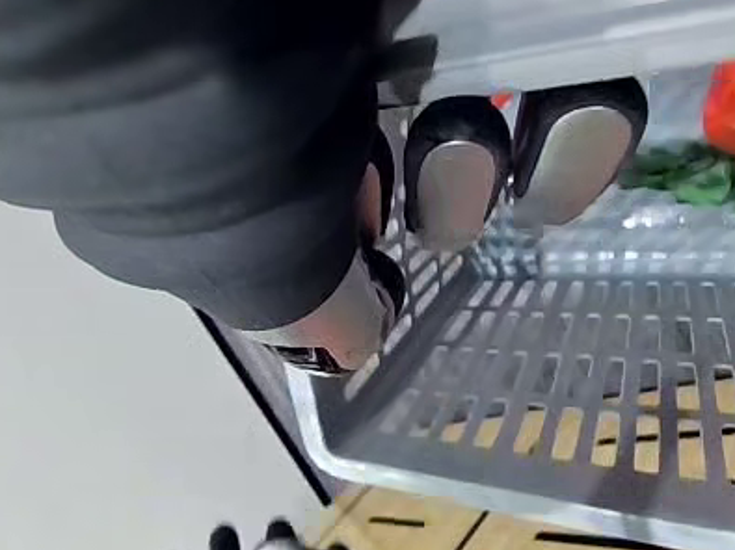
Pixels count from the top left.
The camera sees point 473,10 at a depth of 7.2 centimetres.
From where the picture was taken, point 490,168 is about 9.6 centimetres away.
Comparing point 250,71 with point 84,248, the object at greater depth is point 84,248.
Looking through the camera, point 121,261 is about 8.4 centimetres away.
